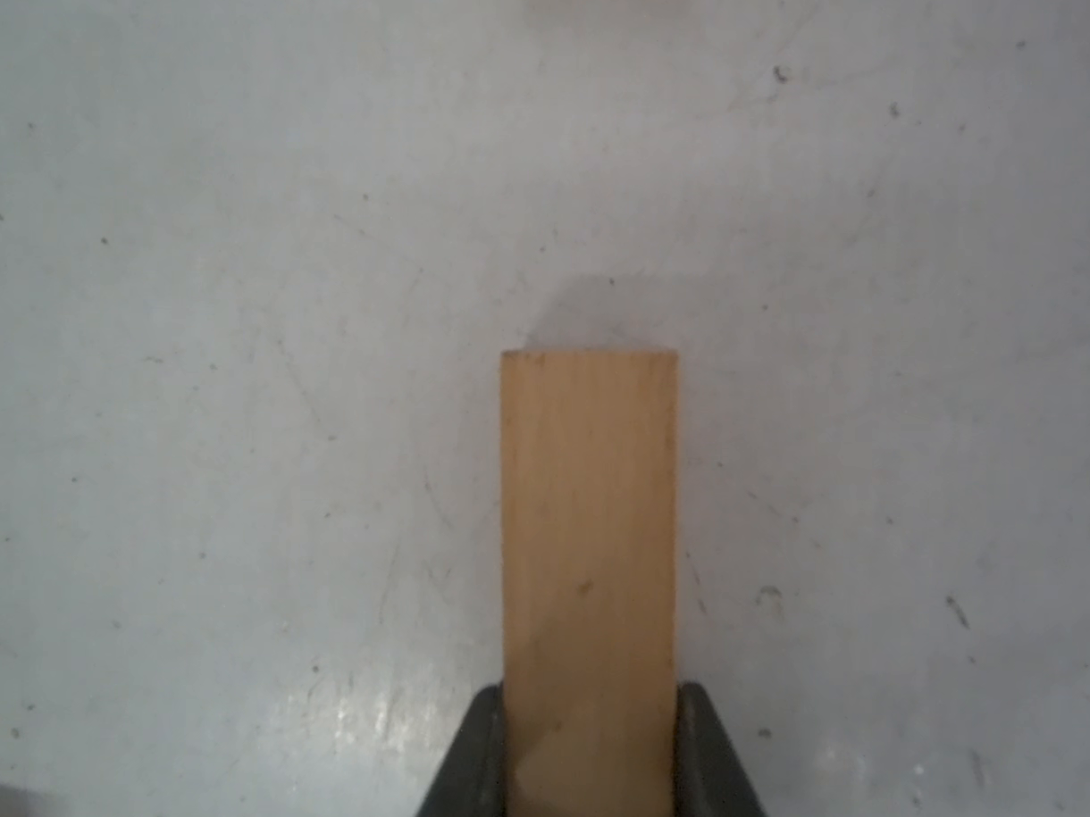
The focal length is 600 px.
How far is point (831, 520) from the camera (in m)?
0.093
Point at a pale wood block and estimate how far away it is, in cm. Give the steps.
Location: (606, 554)
Edges: (504, 627), (674, 627)
Size in pixels = 674 − 504 = 170 px
True size ≈ 2.3 cm
Distance = focal length × true size ÷ size in pixels = 600 × 2.3 ÷ 170 = 8.1 cm
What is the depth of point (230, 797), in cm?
10.5
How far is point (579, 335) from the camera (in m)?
0.093
